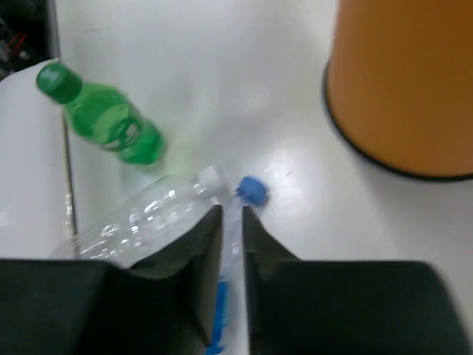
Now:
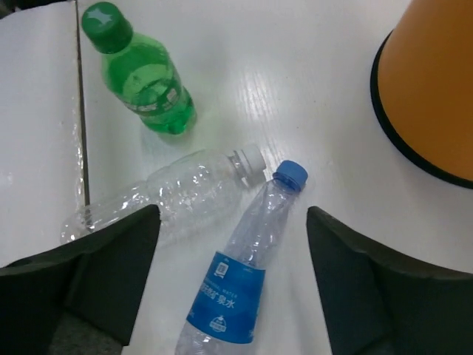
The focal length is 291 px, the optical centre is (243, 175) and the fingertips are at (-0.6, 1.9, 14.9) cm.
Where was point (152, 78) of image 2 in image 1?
[110, 119]
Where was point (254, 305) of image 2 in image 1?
[220, 316]
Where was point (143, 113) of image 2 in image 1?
[111, 150]
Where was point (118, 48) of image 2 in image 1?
[70, 98]
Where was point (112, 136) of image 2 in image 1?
[95, 172]
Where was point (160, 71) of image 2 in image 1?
[115, 112]
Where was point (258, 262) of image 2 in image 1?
[226, 274]
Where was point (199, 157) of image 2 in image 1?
[162, 184]
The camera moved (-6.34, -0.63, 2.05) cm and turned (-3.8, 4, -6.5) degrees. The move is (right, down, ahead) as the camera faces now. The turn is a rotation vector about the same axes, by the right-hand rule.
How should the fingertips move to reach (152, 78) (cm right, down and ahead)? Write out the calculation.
Same point in image 1: (110, 119)
Lens distortion: small
Without the rotation = (110, 119) rotated by (3.8, -4, 6.5) degrees = (91, 80)
Disparity in x = 91 − 152 = -61 px
Pixels from centre = 91 − 243 = -152 px
Depth = (focal length × move right − pixels from centre × move ahead) ÷ disparity = (291 × (-6.34) − (-152) × 2.05) ÷ (-61) = (-1844.94 − (-311.6)) ÷ (-61) = -1533.34 ÷ (-61) = 25.1 cm
Right of the camera = (x − centre x) × depth ÷ focal length = (152 − 243) × 25.1 ÷ 291 = -7.8 cm
Down from the camera = (y − centre y) × depth ÷ focal length = (78 − 175) × 25.1 ÷ 291 = -8.4 cm
From the fingertips = (right, down, depth) − fingertips = (-7.8, -8.4, 25.1) − (-0.6, 1.9, 14.9) = (-7.2, -10.3, 10.2) cm
If I closed now, would that point be between the fingertips? no
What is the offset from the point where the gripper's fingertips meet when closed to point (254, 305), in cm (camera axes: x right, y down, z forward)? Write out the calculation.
Same point in image 1: (220, 316)
Lens distortion: small
Without the rotation = (220, 316) rotated by (3.8, -4, 6.5) degrees = (186, 290)
Disparity in x = 186 − 254 = -68 px
Pixels from centre = 186 − 243 = -57 px
Depth = (focal length × move right − pixels from centre × move ahead) ÷ disparity = (291 × (-6.34) − (-57) × 2.05) ÷ (-68) = (-1844.94 − (-116.85)) ÷ (-68) = -1728.09 ÷ (-68) = 25.4 cm
Right of the camera = (x − centre x) × depth ÷ focal length = (254 − 243) × 25.4 ÷ 291 = 1.0 cm
Down from the camera = (y − centre y) × depth ÷ focal length = (305 − 175) × 25.4 ÷ 291 = 11.3 cm
From the fingertips = (right, down, depth) − fingertips = (1.0, 11.3, 25.4) − (-0.6, 1.9, 14.9) = (1.6, 9.4, 10.5) cm
If I closed now, would that point be between the fingertips? no
